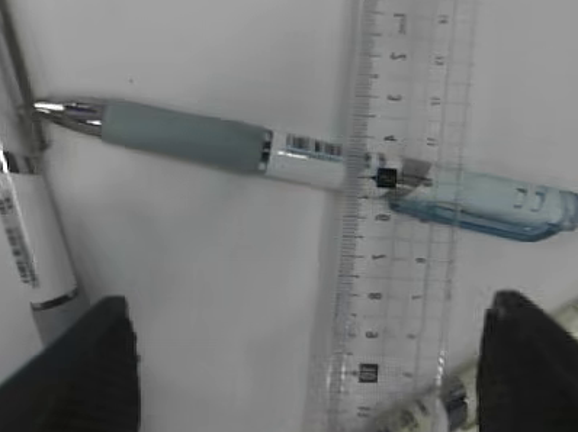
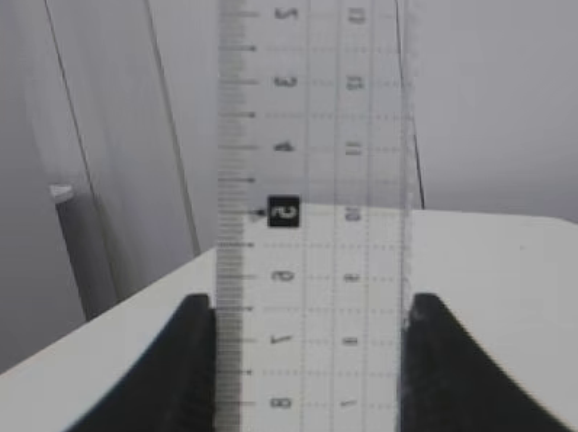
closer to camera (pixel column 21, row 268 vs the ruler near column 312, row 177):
The ruler near column 312, row 177
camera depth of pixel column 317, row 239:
11.2 centimeters
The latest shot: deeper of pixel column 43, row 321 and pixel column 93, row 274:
Pixel column 93, row 274
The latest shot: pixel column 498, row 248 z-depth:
80.4 centimeters
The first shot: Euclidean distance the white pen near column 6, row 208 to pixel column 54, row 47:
4.0 centimeters
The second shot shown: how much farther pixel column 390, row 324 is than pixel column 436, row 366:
2.2 centimeters
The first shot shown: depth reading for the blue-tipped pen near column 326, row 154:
17.7 centimeters
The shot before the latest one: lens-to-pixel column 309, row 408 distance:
19.6 centimeters
